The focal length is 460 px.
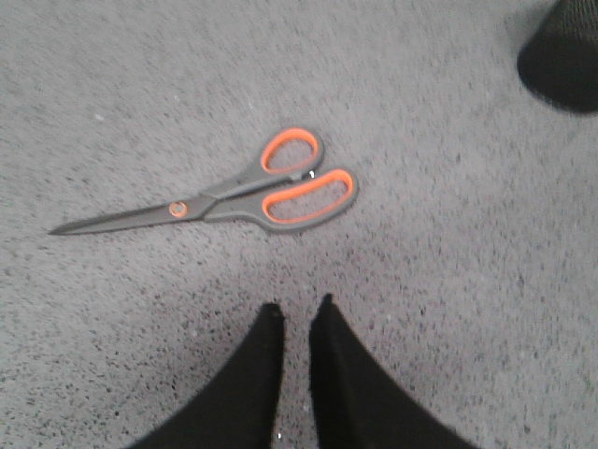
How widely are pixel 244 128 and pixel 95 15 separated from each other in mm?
162

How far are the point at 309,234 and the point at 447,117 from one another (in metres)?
0.14

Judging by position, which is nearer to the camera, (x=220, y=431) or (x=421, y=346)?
(x=220, y=431)

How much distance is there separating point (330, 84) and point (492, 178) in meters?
0.14

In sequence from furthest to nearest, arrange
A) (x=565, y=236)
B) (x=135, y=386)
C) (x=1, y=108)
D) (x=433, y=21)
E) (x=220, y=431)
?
(x=433, y=21), (x=1, y=108), (x=565, y=236), (x=135, y=386), (x=220, y=431)

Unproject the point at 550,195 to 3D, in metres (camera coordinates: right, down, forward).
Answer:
(0.176, -0.007, 0.326)

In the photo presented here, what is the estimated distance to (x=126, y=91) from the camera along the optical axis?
34.6 centimetres

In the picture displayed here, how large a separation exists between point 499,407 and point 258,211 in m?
0.18

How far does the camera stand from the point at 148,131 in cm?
33.3

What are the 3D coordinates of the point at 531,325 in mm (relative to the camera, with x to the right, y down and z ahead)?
(143, 74, 288)

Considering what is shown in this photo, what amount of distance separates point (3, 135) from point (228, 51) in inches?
6.79

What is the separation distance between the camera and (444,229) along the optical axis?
1.024 feet

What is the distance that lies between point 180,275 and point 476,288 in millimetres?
189

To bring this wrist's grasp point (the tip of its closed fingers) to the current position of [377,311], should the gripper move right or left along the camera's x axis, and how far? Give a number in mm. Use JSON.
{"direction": "right", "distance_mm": 48}

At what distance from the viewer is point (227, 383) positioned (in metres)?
0.08

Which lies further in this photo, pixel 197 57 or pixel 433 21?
pixel 433 21

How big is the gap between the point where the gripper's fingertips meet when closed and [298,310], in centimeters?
17.2

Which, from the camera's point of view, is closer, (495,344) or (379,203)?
(495,344)

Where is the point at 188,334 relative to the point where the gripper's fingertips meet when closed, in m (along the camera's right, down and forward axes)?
(-0.066, 0.044, 0.161)

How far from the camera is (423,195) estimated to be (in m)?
0.32

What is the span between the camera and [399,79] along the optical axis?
362mm

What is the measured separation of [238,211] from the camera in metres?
0.30

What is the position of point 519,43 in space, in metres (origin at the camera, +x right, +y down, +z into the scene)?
(0.180, -0.133, 0.382)

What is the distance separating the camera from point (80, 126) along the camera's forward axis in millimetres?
332

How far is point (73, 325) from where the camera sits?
0.28m

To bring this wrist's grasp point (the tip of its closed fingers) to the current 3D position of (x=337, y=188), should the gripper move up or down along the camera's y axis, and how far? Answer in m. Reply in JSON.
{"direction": "up", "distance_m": 0.045}

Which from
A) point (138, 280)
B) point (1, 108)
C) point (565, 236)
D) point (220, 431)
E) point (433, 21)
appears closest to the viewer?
point (220, 431)
